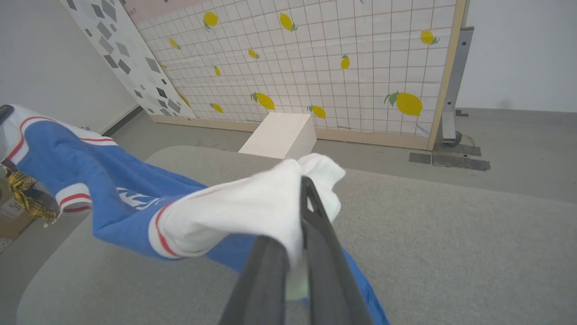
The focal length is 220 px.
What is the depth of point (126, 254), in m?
0.399
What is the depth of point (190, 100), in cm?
128.8
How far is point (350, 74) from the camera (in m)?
0.769
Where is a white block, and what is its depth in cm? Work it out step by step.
Position in the image: (283, 138)
Edge pixels: (252, 134), (316, 137)
Span in the image = sqrt((316 - 252)^2 + (137 - 134)^2) = 64 px
True span: about 28.6 cm
Distance = focal length * true span / span in the image = 220 * 28.6 / 64 = 98.3 cm
